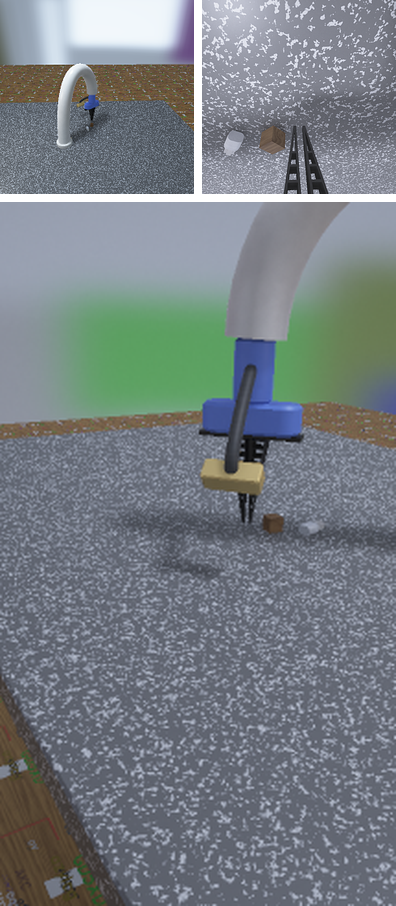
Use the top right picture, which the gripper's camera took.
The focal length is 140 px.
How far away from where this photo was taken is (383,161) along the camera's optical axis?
210 mm

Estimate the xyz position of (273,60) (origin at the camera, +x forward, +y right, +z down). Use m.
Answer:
(0.098, -0.018, -0.026)

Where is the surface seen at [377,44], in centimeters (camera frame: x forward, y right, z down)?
(9.5, 5.1, -3.5)

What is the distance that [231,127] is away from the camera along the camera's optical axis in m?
0.146

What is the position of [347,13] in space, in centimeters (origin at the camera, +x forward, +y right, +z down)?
(8.2, 2.8, -4.8)

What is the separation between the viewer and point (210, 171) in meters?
0.216

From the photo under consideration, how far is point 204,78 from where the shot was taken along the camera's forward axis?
10.4 centimetres

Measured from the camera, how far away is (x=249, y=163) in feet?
0.661

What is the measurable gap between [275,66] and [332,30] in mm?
44

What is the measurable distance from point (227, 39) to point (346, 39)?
76mm

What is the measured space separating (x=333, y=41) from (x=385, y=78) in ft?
0.176

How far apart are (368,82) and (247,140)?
142 millimetres

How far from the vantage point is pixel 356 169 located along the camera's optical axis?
0.227 metres

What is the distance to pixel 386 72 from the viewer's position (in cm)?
11.0

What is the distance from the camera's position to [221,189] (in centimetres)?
27.7

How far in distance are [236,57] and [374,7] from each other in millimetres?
90

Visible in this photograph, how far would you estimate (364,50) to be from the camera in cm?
9.7
